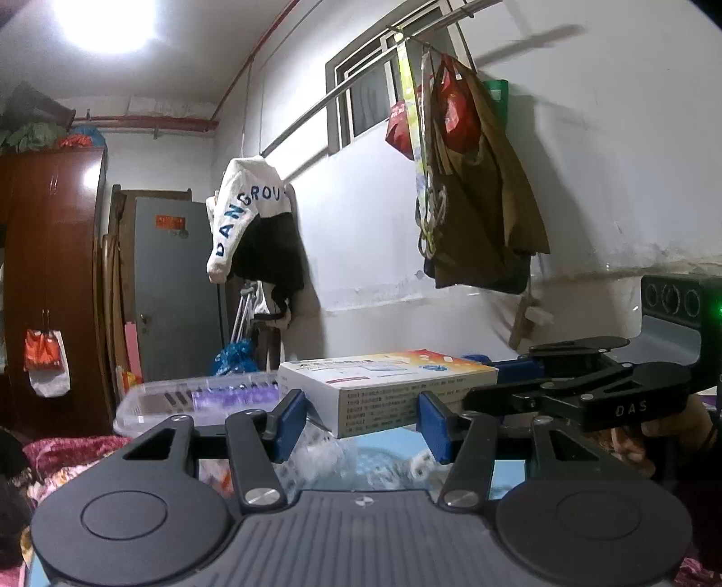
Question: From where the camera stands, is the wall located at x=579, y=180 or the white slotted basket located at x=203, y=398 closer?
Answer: The white slotted basket is closer.

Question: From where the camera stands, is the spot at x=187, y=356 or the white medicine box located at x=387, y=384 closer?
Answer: The white medicine box located at x=387, y=384 is closer.

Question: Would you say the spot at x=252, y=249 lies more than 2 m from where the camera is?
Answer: Nope

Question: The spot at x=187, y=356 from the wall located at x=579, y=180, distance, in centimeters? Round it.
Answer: Close to 275 cm.

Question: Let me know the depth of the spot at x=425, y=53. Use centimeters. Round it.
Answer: It's 70 cm away.

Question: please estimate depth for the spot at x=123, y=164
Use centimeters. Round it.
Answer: It's roughly 223 cm from the lens.

